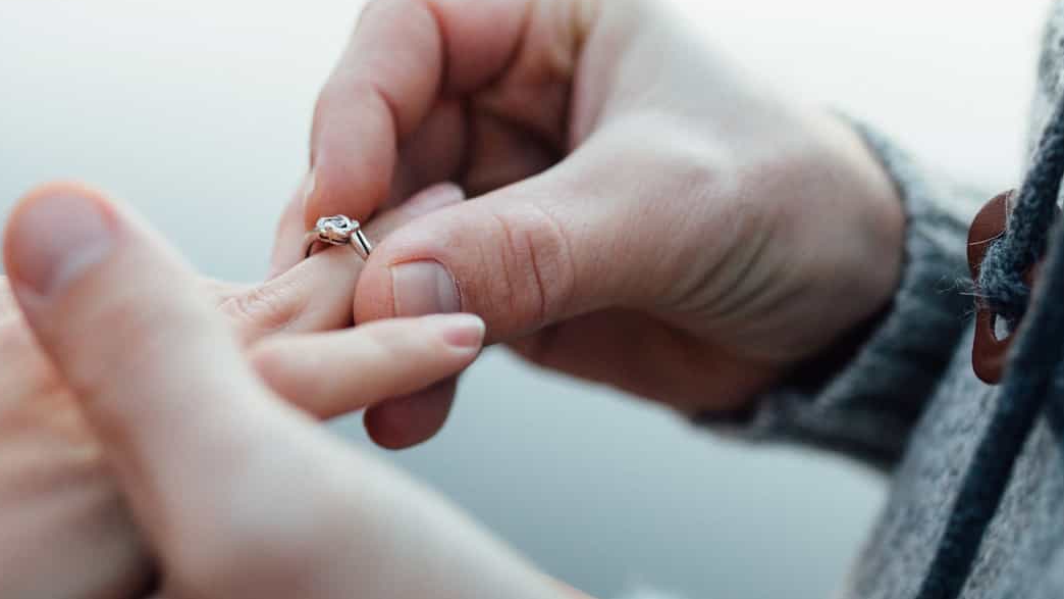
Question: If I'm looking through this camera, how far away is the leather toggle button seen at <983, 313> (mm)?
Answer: 268 mm

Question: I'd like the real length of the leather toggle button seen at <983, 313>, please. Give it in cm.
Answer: 3.7 cm

